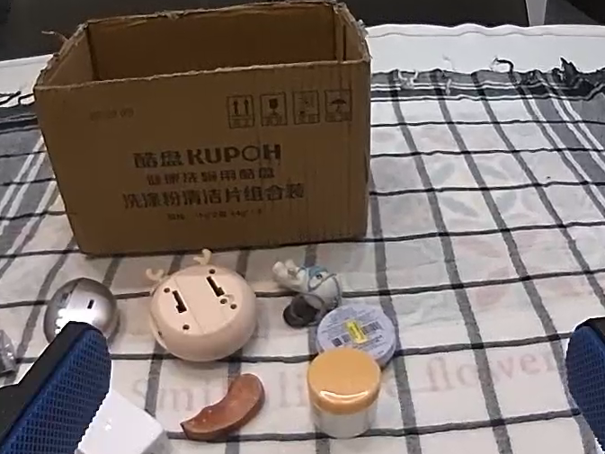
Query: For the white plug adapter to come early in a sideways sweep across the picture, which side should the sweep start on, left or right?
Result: left
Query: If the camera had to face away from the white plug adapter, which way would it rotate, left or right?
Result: right
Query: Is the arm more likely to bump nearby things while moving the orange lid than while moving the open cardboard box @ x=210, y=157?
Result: no
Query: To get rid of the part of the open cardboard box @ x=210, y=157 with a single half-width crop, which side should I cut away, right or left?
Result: left
